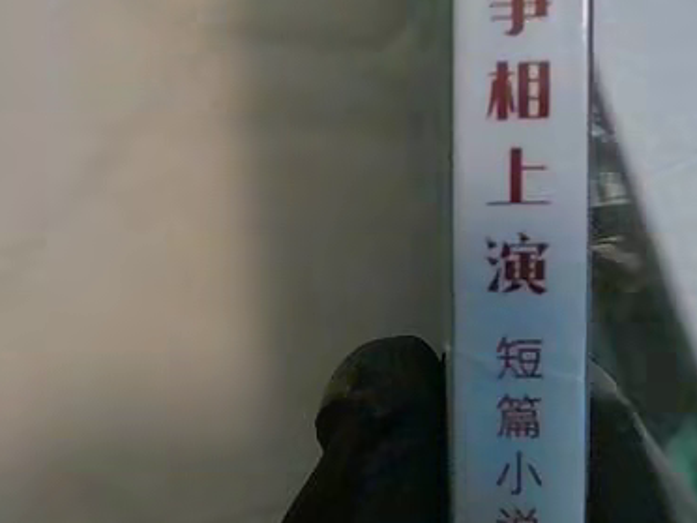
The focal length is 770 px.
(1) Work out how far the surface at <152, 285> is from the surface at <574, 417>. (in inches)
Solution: About 4.0 in apart.
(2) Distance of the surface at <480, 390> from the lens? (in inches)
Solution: It's 2.4 in away.
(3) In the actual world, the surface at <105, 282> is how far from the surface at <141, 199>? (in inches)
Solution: That's roughly 0.7 in.
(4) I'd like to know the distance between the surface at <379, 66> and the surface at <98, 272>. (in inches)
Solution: Straight line: 3.0 in.
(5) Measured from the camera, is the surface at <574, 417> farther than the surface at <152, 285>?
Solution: No.
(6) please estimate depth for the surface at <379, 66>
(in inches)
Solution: It's roughly 6.9 in from the lens.
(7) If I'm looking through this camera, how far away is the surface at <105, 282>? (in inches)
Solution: The camera is 5.6 in from the surface at <105, 282>.
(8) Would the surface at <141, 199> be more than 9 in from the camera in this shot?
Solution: No.
